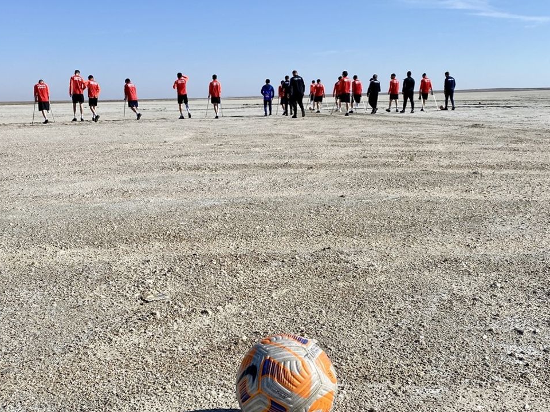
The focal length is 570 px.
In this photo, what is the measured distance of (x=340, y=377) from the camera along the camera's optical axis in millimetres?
3183

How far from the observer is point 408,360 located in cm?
334

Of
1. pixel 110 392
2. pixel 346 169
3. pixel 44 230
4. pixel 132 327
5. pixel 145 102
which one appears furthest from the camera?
pixel 145 102

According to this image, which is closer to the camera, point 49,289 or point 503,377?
point 503,377

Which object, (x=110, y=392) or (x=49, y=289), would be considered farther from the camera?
(x=49, y=289)

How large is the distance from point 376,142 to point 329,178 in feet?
15.6

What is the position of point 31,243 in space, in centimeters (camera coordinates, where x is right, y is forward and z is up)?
(-235, 552, -36)

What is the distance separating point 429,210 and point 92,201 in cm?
414

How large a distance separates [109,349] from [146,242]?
6.80 feet

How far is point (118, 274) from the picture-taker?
469 cm

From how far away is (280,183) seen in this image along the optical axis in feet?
27.2

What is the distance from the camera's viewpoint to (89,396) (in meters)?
3.03

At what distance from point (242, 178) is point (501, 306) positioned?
5.24 m

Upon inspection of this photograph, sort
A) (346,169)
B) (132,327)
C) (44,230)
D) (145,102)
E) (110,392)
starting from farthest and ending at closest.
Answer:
(145,102) → (346,169) → (44,230) → (132,327) → (110,392)

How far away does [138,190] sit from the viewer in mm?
7863

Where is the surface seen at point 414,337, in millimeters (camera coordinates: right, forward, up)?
(878, 3604, -831)

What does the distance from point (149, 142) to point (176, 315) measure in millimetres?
10145

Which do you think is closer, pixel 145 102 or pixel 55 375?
pixel 55 375

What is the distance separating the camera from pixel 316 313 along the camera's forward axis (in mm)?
3982

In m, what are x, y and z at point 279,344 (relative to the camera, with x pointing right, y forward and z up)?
(0.02, 2.56, -0.62)

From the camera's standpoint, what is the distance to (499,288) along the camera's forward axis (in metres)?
4.33

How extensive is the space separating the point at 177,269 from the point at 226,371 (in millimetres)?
1706

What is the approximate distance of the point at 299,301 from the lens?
164 inches
